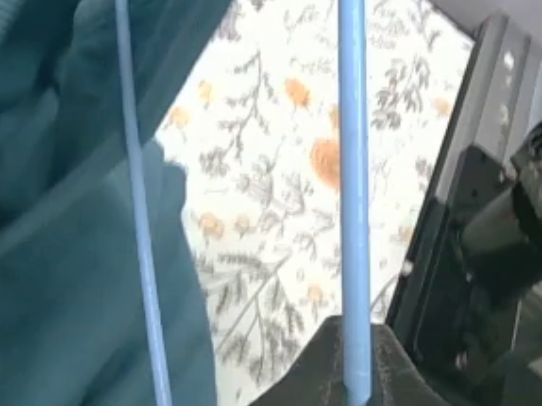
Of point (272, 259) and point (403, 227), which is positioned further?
point (403, 227)

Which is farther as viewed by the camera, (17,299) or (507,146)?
(507,146)

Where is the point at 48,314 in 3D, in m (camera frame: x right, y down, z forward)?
(-0.084, 0.043, 0.291)

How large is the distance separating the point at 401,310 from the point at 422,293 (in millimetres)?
20

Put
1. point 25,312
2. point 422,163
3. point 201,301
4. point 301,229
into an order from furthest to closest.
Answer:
point 422,163 > point 301,229 > point 201,301 > point 25,312

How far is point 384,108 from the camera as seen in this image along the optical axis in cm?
51.8

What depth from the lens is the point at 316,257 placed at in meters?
0.418

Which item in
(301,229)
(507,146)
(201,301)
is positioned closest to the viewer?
(201,301)

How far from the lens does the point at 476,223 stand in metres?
0.458

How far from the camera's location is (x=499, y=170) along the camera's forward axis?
542mm

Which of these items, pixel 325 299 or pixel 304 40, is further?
pixel 304 40

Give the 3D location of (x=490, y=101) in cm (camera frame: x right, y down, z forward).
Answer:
(17.9, -8.3, 59.4)

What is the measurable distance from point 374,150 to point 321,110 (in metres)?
0.044

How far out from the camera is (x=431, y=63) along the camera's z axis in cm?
57.7

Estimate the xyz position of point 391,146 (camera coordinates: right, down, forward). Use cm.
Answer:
(8.3, -3.8, 50.2)

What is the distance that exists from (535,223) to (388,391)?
34.5 centimetres

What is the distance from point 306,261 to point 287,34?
0.171 metres

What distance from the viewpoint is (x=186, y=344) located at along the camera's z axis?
13.28 inches

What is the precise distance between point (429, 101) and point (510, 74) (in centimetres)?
12.9

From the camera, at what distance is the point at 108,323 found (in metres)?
0.291

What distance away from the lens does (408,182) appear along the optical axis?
19.36 inches

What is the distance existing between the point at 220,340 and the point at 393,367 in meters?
0.257

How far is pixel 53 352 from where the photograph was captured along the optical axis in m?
0.282
